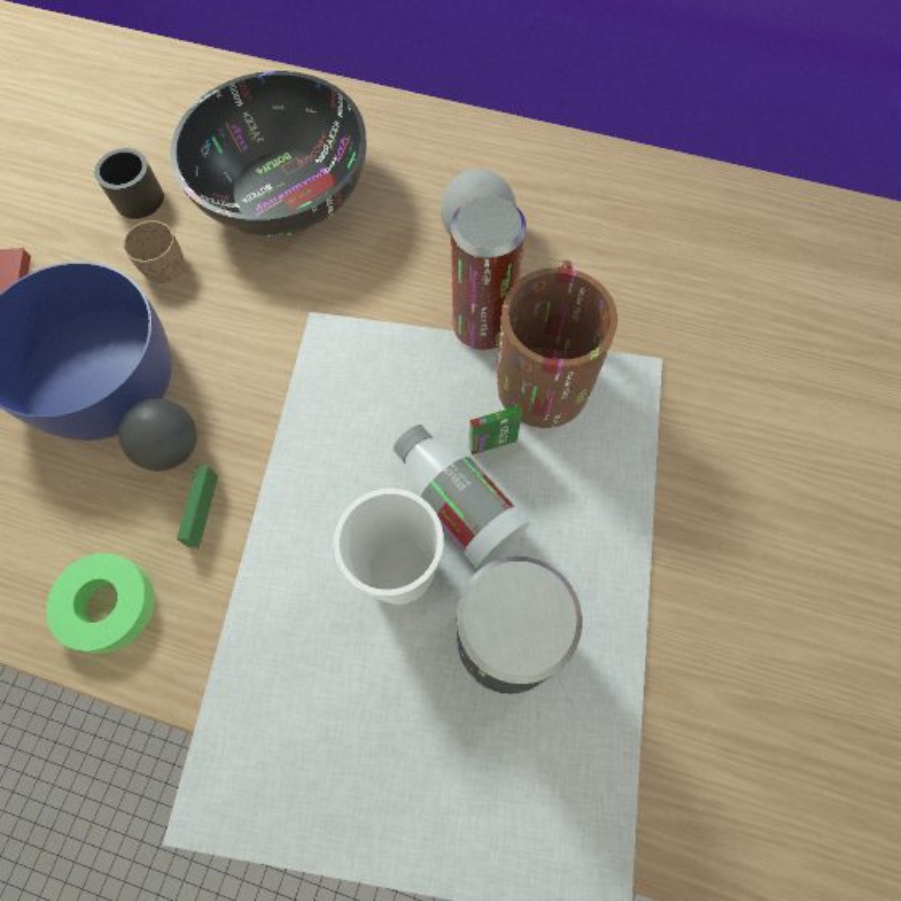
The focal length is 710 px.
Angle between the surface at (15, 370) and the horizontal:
77 deg
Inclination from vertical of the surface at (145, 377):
2 deg
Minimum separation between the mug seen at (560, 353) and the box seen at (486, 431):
11 millimeters
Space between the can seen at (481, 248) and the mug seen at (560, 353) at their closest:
9 millimeters
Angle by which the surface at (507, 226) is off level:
0 deg
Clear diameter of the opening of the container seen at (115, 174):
38 millimeters
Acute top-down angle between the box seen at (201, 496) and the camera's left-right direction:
83 deg
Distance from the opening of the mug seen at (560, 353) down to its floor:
102 millimeters
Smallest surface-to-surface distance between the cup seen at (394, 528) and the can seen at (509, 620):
23 millimeters
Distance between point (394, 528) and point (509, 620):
136 millimeters
